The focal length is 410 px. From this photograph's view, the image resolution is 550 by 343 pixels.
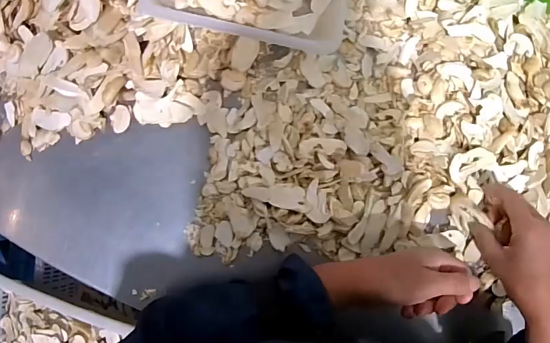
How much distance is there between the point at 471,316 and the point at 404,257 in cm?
18.6

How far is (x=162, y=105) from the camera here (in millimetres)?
419

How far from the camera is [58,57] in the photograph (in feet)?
1.26

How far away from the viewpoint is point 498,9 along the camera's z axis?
0.41 meters

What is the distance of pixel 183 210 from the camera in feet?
1.38

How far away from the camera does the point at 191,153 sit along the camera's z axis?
1.399 ft

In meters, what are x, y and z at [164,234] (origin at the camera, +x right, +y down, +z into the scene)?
(-0.118, 0.066, 0.420)

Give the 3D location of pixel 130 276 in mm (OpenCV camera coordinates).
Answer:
(-160, 113, 415)

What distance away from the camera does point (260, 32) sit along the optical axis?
384 mm

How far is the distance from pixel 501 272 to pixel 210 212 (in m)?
0.30

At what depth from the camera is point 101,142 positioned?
42.7 centimetres

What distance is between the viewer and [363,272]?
0.33m

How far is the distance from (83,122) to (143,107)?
0.07 meters

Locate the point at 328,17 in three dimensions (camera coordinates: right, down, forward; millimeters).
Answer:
(52, -160, 401)

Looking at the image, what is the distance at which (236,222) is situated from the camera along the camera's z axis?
411 mm
